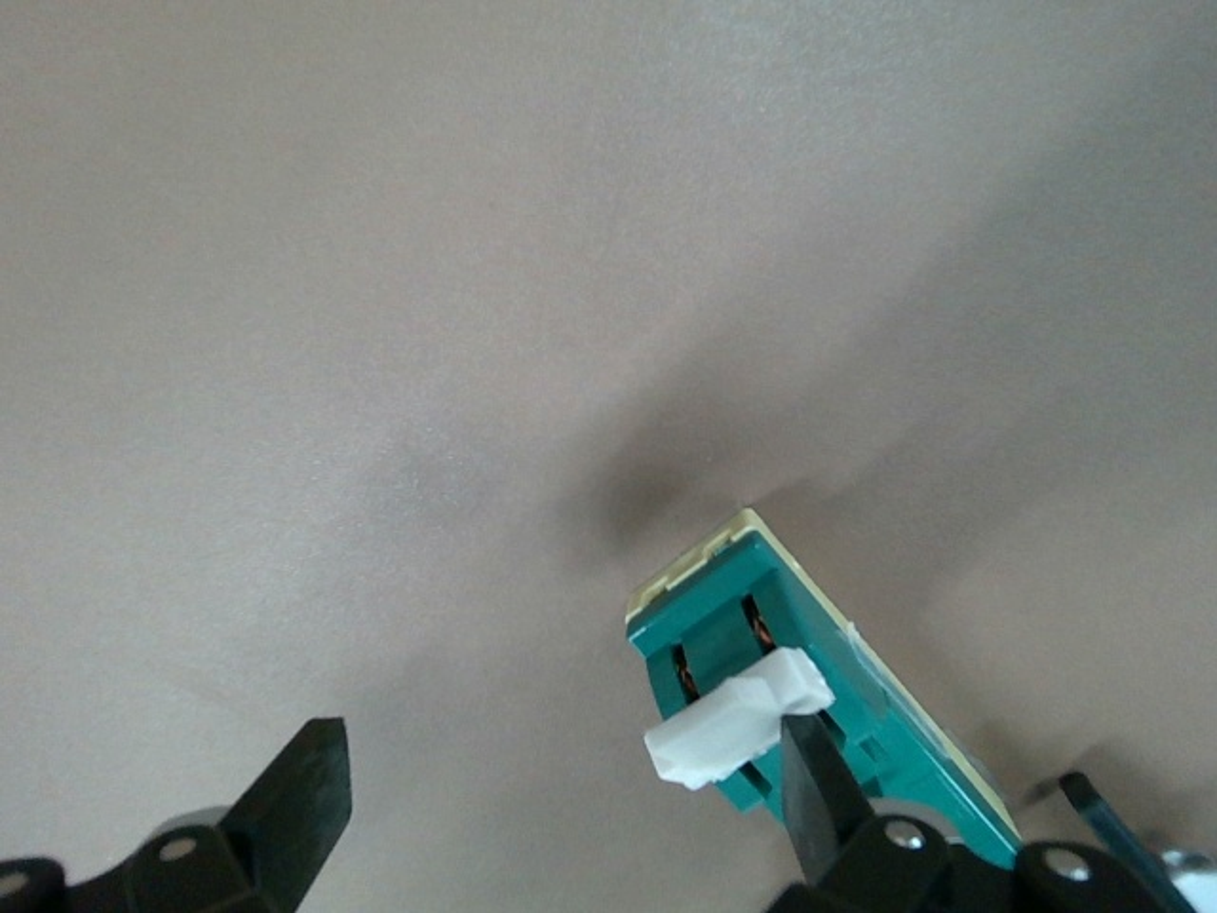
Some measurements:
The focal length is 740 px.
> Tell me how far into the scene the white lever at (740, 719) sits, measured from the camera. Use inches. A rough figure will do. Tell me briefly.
Looks like 6 inches.
